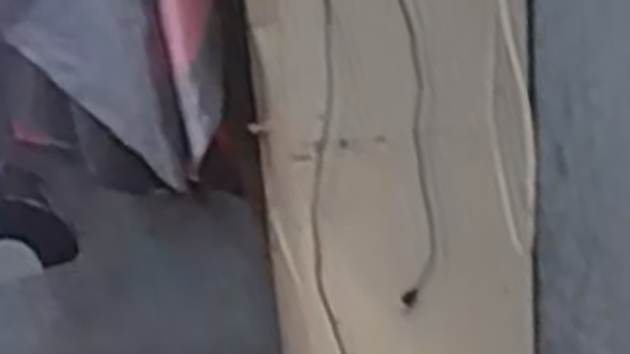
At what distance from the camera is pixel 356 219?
159.8cm

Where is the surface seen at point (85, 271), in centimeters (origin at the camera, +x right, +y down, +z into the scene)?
(-33.2, 13.8, 191.6)

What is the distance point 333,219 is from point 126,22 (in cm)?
37.6

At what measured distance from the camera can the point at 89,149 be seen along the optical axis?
1.716 meters

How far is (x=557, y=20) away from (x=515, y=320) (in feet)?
1.328

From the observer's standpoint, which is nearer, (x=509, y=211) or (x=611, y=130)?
(x=611, y=130)

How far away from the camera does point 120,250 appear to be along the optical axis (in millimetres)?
1899

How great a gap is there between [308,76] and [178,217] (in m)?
0.339

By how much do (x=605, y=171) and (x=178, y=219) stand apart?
70.0 cm

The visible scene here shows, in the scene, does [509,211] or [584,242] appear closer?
[584,242]

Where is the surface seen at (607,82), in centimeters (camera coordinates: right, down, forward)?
(32.2, -10.4, 139.5)

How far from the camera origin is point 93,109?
166.9cm

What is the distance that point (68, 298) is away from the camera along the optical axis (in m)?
1.945

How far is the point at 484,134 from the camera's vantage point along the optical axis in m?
1.584

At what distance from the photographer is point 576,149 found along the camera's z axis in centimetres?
145.7

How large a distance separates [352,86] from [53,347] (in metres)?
0.682

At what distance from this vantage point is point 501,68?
60.29 inches

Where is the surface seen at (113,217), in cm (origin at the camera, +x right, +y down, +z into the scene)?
(-28.4, 5.7, 185.3)

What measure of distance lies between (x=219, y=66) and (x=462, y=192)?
39.2 cm

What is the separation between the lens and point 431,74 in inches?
61.96
